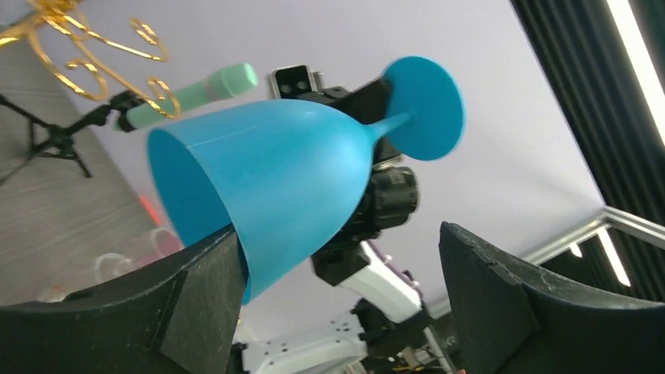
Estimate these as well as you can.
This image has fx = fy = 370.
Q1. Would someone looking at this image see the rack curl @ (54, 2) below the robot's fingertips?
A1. no

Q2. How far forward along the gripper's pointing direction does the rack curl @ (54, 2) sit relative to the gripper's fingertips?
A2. 22.3cm

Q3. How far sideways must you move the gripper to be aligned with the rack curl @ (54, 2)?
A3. left by 24.1cm

